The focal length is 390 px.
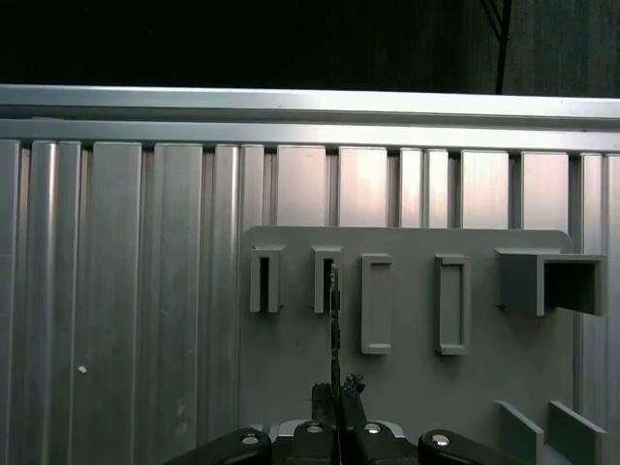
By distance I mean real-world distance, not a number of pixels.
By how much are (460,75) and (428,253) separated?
3.356 ft

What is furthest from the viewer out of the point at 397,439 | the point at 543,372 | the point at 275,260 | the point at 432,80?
the point at 432,80

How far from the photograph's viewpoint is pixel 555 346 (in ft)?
0.787

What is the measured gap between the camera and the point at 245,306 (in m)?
0.239

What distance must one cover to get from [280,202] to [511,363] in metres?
0.177

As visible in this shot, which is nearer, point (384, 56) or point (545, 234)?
point (545, 234)

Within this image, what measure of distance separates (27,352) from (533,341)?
1.053ft

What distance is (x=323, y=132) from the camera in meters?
0.246

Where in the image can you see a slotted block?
[326, 279]

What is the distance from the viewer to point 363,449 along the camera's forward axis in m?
0.107

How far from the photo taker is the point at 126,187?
24.5 centimetres

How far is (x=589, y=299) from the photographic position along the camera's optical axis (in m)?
0.208

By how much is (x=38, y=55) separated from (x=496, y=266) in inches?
51.43

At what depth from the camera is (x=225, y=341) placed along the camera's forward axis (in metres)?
0.243

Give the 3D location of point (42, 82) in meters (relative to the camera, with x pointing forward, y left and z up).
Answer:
(1.061, 0.745, 0.433)

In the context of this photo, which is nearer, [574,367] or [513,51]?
[574,367]

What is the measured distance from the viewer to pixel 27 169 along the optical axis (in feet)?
0.810

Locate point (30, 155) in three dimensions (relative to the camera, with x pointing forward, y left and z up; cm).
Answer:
(24.7, 18.1, 5.4)
